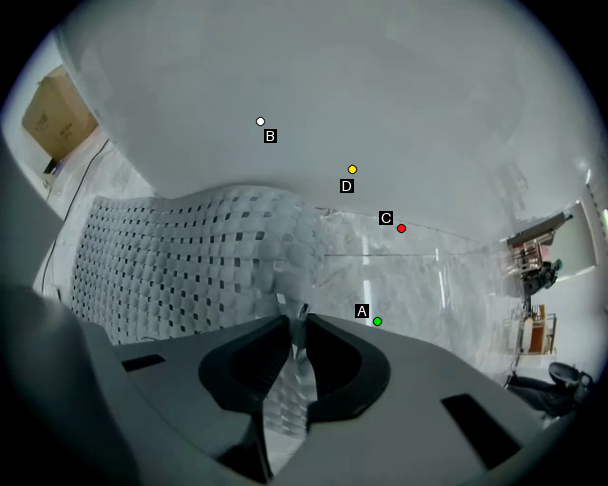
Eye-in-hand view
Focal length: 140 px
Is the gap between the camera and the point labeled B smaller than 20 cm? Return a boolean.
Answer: true
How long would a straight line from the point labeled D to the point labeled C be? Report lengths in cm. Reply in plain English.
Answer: The segment joining the point labeled D and the point labeled C has a length of 25.1 cm.
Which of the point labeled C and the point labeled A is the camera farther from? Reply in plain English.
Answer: Of the point labeled C and the point labeled A, the one with the larger depth is the point labeled C.
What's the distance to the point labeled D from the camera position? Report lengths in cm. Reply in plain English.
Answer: The range from the camera to the point labeled D is 19.3 cm.
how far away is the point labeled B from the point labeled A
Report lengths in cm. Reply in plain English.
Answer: The segment joining the point labeled A and the point labeled B has a length of 37.3 cm.
